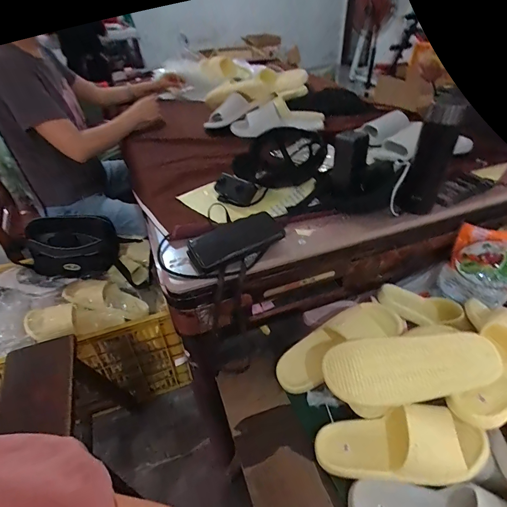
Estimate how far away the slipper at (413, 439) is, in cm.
51.3
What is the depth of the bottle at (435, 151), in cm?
61.0
